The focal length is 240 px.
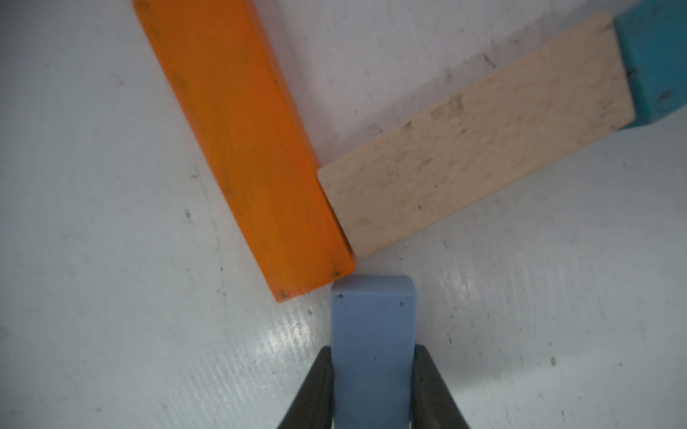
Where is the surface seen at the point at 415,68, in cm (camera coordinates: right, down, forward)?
(1.9, -4.5, 7.5)

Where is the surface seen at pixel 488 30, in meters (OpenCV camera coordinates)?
(0.040, -0.055, 0.074)

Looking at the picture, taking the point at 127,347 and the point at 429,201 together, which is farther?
the point at 127,347

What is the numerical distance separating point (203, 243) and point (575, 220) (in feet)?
0.43

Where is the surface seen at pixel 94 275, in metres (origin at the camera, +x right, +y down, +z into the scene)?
(-0.096, 0.018, 0.088)

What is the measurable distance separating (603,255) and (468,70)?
77 millimetres

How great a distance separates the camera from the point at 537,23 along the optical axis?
7.4 centimetres

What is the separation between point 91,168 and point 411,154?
0.351ft

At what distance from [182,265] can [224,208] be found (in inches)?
1.02

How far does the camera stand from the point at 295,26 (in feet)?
0.24

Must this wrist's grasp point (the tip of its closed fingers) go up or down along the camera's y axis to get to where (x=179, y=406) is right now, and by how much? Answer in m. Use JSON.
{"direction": "down", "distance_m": 0.020}

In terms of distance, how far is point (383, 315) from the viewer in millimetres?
82

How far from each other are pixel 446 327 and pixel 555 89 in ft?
0.26

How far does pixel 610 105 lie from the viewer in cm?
6.7

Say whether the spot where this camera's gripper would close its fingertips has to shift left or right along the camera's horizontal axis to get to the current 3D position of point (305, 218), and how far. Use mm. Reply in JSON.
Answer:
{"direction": "left", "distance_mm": 21}

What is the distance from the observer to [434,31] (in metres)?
0.07

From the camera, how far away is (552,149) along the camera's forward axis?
0.226 ft

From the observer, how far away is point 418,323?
9.3cm

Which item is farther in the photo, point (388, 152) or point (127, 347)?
point (127, 347)

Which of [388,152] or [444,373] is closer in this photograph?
[388,152]

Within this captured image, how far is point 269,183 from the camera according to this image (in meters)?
0.07

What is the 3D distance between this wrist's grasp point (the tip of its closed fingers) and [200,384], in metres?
0.07

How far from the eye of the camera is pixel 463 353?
0.09m

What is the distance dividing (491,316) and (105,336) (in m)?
0.15

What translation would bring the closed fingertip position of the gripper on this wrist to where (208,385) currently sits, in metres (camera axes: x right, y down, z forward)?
(-0.064, 0.010, 0.002)
